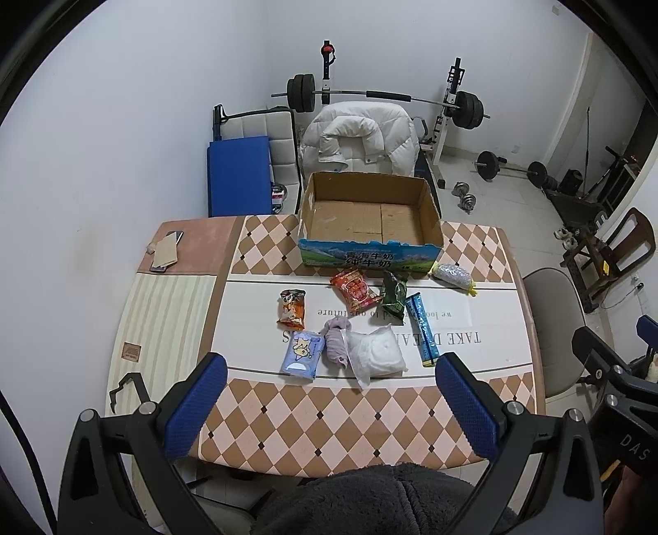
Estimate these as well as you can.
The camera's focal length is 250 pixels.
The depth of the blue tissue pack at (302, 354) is 49.0 centimetres.
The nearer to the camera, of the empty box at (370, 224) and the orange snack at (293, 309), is the orange snack.
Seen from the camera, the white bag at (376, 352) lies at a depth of 46.2 centimetres.
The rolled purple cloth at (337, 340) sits 49.6 centimetres from the camera.
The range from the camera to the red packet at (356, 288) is 55.9 centimetres.
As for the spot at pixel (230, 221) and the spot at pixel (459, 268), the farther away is the spot at pixel (230, 221).
